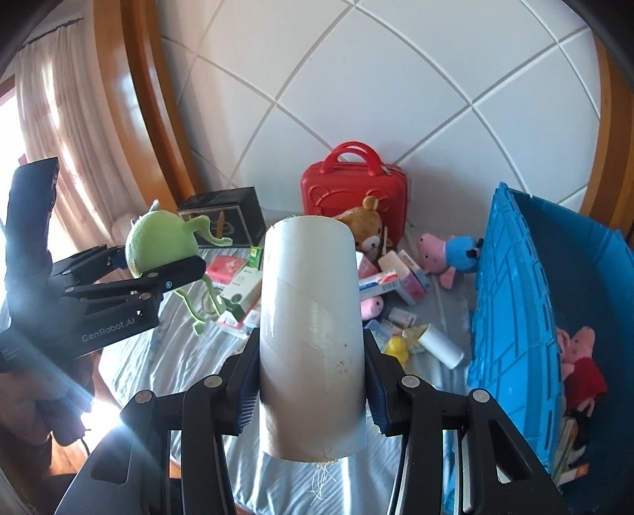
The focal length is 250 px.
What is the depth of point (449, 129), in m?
0.52
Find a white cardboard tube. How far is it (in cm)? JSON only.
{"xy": [312, 337], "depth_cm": 9.1}
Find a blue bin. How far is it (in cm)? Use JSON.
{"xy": [511, 300], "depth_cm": 24.1}
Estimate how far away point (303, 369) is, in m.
0.09
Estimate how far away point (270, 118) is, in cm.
68.3
